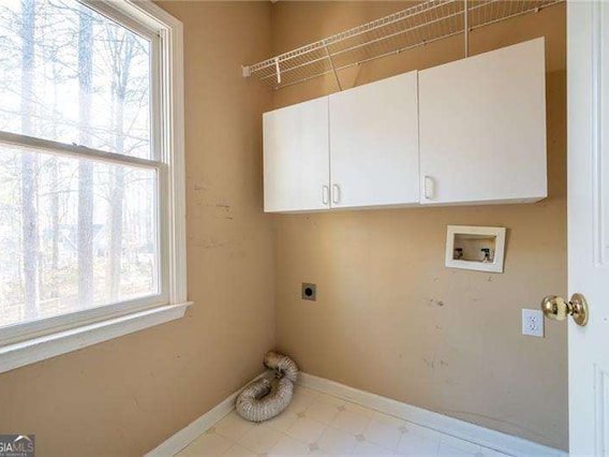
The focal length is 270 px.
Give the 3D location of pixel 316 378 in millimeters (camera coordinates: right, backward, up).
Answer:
(88, -1873, -1037)

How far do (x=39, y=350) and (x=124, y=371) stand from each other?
346 millimetres

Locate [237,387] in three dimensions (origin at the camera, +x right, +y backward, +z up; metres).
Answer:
(-0.42, -1.73, -1.01)

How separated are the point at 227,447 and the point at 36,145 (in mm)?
1588

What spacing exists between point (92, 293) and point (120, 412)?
0.53 m

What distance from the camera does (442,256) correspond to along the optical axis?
1.46 metres

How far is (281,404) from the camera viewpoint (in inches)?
64.0

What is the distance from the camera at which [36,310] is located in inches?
40.0

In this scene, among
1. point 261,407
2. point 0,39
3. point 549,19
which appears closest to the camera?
point 0,39

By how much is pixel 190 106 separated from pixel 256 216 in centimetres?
75

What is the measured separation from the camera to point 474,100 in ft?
3.60

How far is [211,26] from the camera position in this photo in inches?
61.6

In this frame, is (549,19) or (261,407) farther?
(261,407)

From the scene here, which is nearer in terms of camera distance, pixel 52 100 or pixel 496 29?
pixel 52 100

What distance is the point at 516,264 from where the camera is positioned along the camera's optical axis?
4.24 ft

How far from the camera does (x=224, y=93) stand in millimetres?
1644

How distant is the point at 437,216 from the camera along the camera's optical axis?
4.81 ft

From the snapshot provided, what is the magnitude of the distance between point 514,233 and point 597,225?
84 centimetres

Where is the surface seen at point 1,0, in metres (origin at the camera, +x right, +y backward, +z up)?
(-1.04, -0.95, 0.78)

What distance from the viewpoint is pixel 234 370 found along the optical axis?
1.71 metres

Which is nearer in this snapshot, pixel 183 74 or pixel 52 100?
pixel 52 100

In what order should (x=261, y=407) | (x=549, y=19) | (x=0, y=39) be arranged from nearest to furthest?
(x=0, y=39), (x=549, y=19), (x=261, y=407)

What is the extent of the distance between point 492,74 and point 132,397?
2.05 meters
